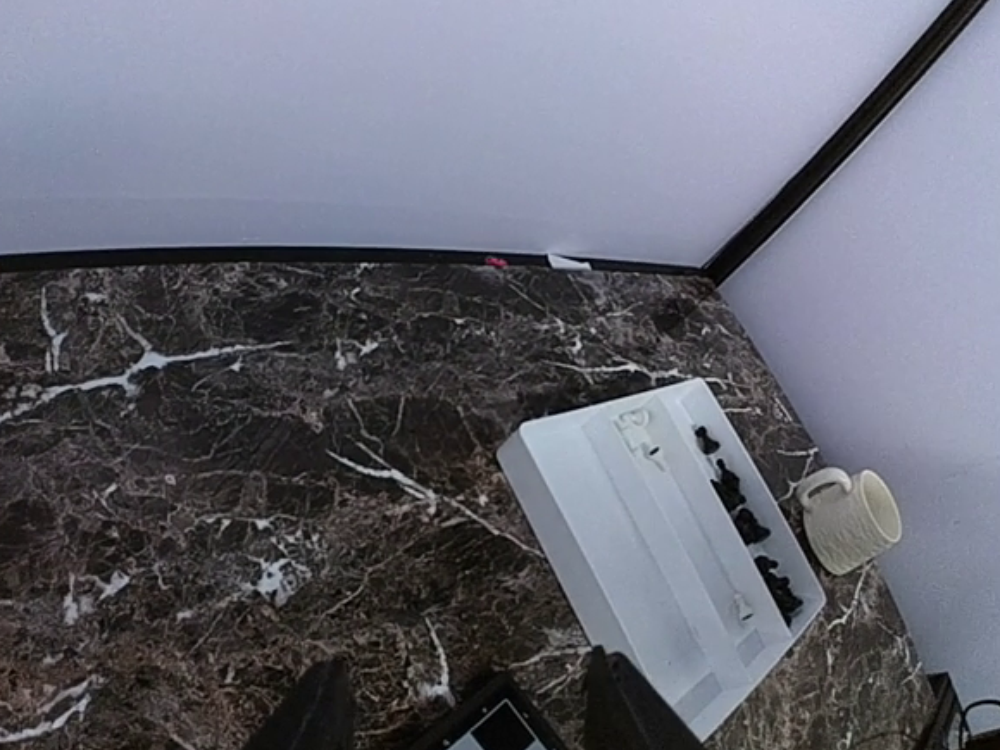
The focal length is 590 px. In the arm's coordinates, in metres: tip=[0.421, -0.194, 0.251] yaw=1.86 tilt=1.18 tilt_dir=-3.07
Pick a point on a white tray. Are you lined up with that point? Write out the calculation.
White tray: at (652, 562)
Going straight down, the gripper lands at: (259, 743)
Gap right in the image ≈ 0.285 m
Gap up in the image ≈ 0.152 m
Image right, in the arm's axes = (cos(yaw), sin(yaw)) = (cos(1.86), sin(1.86)) = (-0.285, 0.958)
Image up, in the arm's axes = (-sin(yaw), cos(yaw)) = (-0.958, -0.285)
Move = gap right × image right + gap up × image up = 0.285 × (-0.285, 0.958) + 0.152 × (-0.958, -0.285) = (-0.227, 0.230) m
Goal = tip + move = (0.421, -0.194) + (-0.227, 0.230) = (0.194, 0.036) m
Distance to move = √((-0.227)² + 0.230²) = 0.323 m
Lined up (within 0.02 m)? 0.323 ≥ 0.02, so no
